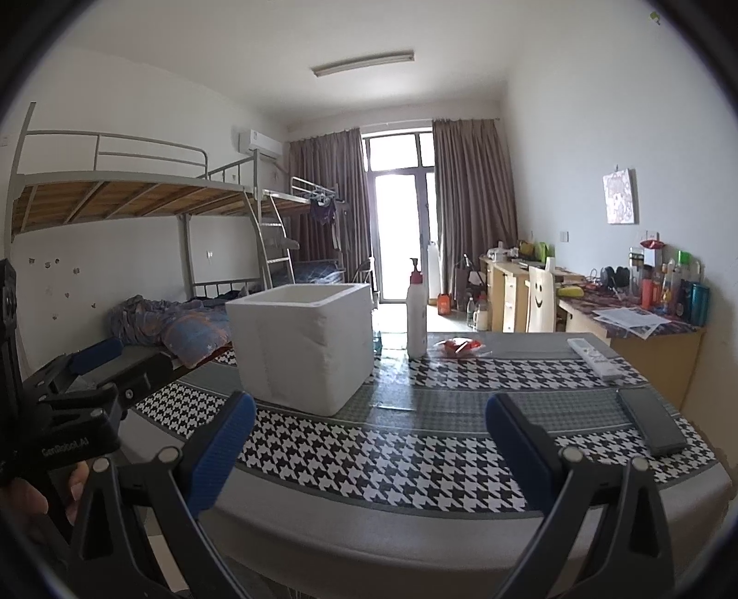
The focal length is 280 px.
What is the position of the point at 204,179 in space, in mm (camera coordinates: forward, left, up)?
(1483, 1091, 888)

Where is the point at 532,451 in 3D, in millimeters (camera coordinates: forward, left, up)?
(69, -50, -42)

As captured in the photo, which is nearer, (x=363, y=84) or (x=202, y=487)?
(x=202, y=487)

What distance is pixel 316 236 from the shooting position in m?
4.20

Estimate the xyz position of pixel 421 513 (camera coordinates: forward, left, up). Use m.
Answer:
(0.212, -0.048, -0.184)

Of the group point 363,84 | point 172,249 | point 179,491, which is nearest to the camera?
point 179,491

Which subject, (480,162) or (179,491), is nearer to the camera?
(179,491)

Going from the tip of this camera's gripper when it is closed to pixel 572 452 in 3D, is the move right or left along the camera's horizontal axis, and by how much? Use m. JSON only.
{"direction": "right", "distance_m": 0.060}

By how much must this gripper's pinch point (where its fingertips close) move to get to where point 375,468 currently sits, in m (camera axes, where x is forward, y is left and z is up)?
(0.149, -0.005, -0.133)

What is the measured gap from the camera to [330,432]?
1.142 feet

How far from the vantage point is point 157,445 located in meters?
0.29

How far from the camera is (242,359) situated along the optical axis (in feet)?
1.35

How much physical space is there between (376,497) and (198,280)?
119.17 inches

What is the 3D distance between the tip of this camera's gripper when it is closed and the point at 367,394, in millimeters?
323

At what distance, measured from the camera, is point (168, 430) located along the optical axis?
324 millimetres

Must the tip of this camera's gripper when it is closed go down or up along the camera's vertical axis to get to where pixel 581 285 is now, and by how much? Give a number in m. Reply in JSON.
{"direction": "up", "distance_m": 0.188}

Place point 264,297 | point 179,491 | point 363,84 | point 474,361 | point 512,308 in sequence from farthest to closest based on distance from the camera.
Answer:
point 363,84 > point 512,308 > point 474,361 > point 264,297 > point 179,491

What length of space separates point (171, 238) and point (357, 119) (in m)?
3.19

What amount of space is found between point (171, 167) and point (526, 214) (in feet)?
13.12

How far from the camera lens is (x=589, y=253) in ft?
4.92

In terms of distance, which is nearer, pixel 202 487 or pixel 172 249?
pixel 202 487

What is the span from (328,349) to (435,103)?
4.43 metres

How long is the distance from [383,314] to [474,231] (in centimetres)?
171.6

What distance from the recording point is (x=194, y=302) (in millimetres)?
1659

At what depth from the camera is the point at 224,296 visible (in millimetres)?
2105

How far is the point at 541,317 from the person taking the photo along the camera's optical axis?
3.804 feet

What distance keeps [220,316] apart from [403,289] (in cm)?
307.8
